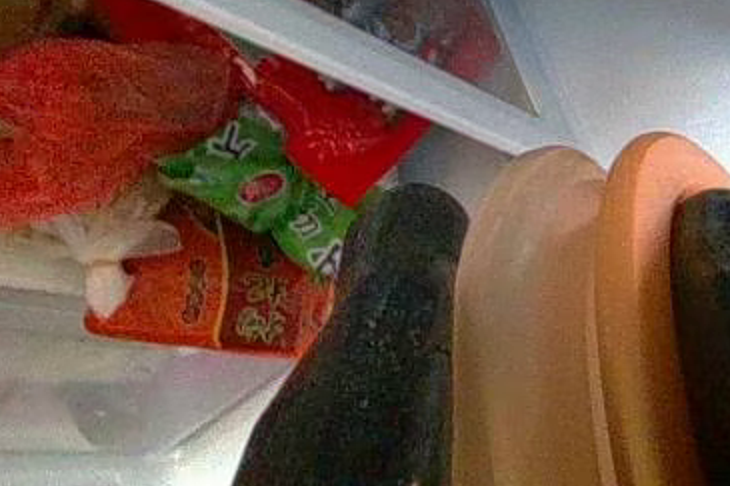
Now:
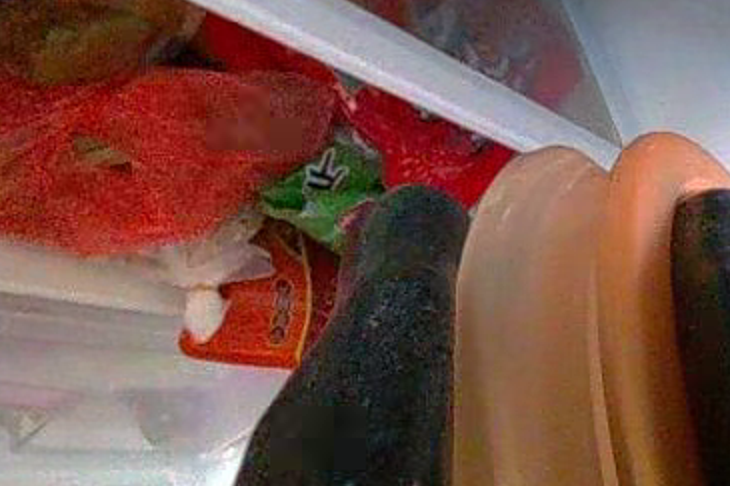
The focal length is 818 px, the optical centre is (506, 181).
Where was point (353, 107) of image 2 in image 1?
[253, 78]
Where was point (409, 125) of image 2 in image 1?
[312, 95]
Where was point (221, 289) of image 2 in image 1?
[123, 264]
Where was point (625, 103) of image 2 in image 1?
[542, 74]
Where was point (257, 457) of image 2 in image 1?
on the gripper
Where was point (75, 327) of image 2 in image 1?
out of view
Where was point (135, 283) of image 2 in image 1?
[34, 258]
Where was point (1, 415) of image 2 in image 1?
out of view
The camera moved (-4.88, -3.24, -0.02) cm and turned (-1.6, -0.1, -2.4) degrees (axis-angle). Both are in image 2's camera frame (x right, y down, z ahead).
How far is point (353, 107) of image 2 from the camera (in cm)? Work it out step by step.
In image 1: (253, 78)
Lens distortion: small
With the camera's turn undone = (253, 78) rotated by (1.6, 0.1, 2.4) degrees = (259, 44)
Disparity in x = 259 - 353 = -94 px
Pixels from centre = 259 - 506 = -247 px
Depth = (focal length · move right - pixels from centre · move ahead) / disparity = (818 · (-4.88) - (-247) · (-0.02)) / (-94) = (-3991.84 - 4.94) / (-94) = -3996.78 / (-94) = 42.5 cm
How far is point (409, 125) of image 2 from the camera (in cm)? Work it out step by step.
In image 1: (312, 95)
Lens distortion: small
With the camera's turn undone = (312, 95) rotated by (1.6, 0.1, 2.4) degrees = (317, 64)
Disparity in x = 317 - 409 = -92 px
Pixels from centre = 317 - 506 = -189 px
Depth = (focal length · move right - pixels from centre · move ahead) / disparity = (818 · (-4.88) - (-189) · (-0.02)) / (-92) = (-3991.84 - 3.78) / (-92) = -3995.62 / (-92) = 43.4 cm
